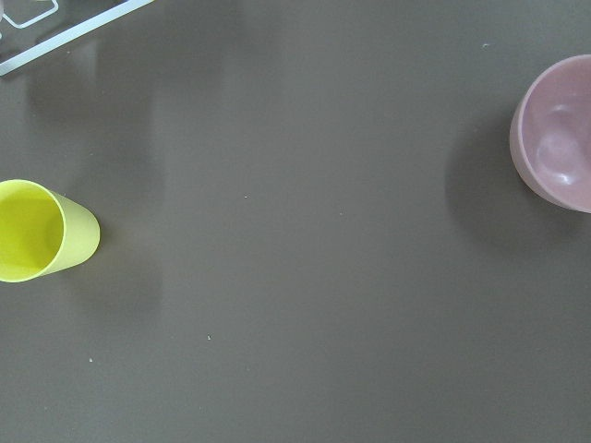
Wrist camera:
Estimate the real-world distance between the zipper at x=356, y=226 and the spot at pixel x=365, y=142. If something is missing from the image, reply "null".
null
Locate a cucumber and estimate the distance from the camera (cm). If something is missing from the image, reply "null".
null
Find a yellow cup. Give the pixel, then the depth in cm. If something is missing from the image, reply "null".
x=41, y=231, 38.2 cm
